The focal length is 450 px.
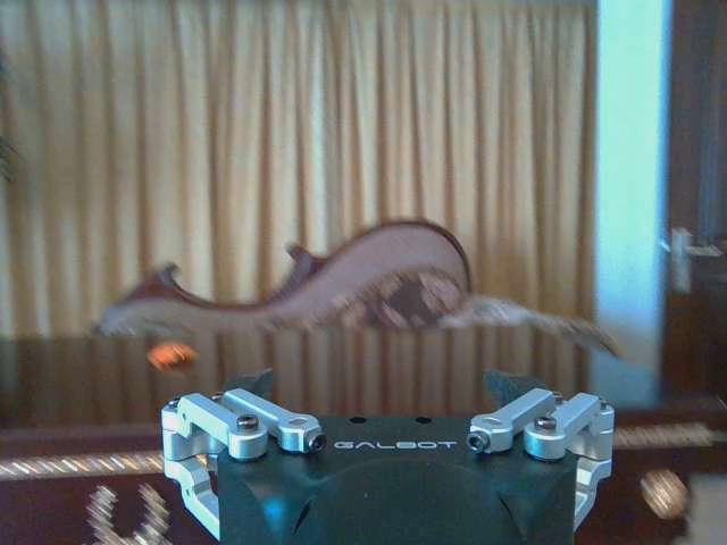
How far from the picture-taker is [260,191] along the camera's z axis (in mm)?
2494

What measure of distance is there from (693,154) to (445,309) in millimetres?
1135

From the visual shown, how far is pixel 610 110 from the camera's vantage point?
6.975ft

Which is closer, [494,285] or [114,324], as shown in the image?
[114,324]

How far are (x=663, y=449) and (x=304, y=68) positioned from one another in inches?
97.89

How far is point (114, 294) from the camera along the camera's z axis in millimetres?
2451

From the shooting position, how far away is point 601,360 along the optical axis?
2.015ft

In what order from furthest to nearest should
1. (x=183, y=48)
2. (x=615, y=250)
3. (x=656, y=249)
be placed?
(x=183, y=48) > (x=615, y=250) > (x=656, y=249)

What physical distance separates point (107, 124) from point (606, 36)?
2604mm

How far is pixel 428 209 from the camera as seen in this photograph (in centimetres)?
261.1

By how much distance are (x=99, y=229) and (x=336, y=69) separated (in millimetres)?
1591

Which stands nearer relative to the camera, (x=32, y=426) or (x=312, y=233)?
(x=32, y=426)

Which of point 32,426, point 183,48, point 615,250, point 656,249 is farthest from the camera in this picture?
point 183,48

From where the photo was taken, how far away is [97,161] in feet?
7.860

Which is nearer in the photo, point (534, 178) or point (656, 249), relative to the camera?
point (656, 249)

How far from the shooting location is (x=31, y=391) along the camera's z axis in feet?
1.703

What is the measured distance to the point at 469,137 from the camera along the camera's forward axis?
2594mm

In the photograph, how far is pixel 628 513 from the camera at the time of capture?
0.456 meters

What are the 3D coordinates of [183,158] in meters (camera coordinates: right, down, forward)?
(-0.966, -0.647, 2.445)

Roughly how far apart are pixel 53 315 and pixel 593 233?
313.9cm

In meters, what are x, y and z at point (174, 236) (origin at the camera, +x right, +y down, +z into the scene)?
(-1.029, -0.216, 2.480)

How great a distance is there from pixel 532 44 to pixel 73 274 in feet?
9.624

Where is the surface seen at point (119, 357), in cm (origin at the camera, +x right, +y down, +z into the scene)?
(-35.7, 12.3, 66.2)
